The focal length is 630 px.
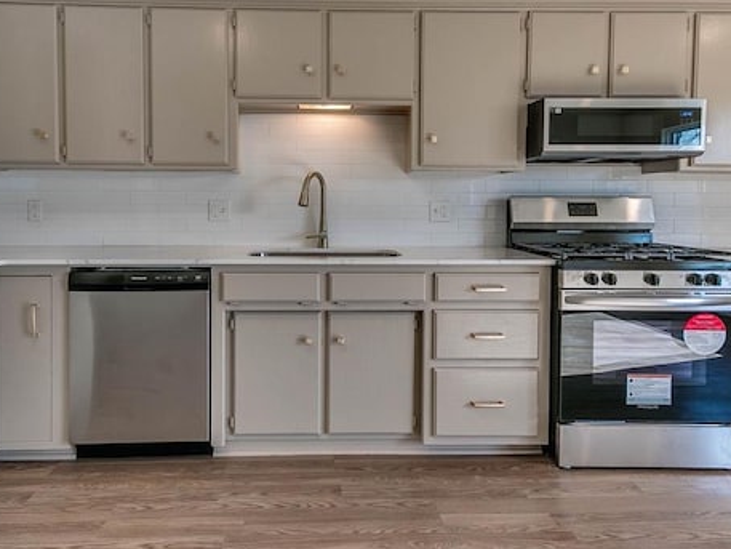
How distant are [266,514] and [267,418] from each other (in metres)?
0.54

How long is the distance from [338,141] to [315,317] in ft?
3.43

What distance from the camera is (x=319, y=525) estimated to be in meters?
2.32

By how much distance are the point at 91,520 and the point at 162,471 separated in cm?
45

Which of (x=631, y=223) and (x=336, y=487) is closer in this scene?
(x=336, y=487)

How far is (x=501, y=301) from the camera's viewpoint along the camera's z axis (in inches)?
113

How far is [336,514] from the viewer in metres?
2.40

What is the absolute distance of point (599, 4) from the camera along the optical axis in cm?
302

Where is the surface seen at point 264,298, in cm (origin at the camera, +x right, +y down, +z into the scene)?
(-45, 10, 279)

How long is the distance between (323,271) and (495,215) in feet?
3.76

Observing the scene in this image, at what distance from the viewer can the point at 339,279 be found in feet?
9.18

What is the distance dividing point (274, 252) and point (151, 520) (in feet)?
4.54

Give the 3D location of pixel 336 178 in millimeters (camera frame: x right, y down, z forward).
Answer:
(-157, -520, 3355)

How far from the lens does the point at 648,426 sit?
2858mm

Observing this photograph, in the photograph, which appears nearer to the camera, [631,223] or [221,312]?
[221,312]

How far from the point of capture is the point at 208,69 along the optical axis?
2.92m

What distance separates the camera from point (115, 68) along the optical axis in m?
2.88

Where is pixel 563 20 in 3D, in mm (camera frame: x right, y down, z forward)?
(964, -1240, 3025)

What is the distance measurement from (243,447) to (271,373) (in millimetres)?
375

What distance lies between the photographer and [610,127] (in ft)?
9.79
